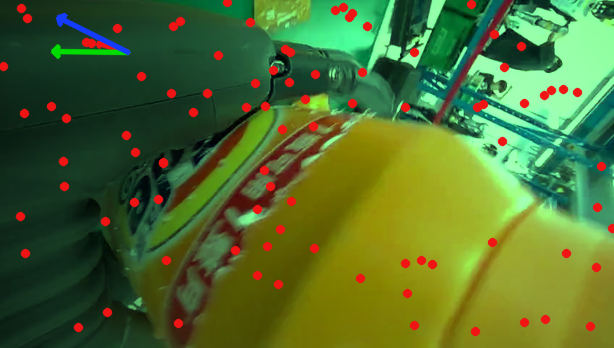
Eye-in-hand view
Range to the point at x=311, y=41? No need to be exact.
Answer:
By my estimate, the point at x=311, y=41 is 55 cm from the camera.
